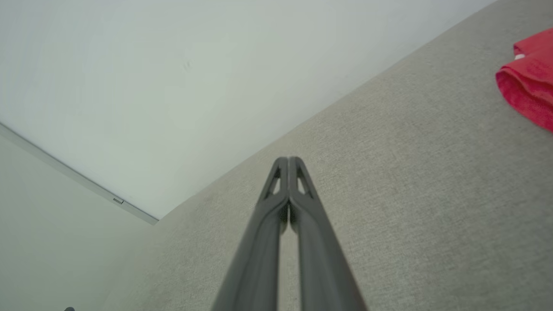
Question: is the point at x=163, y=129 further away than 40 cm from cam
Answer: yes

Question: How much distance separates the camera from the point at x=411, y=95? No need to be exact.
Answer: approximately 30 cm

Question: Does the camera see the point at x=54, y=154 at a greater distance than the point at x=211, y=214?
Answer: yes

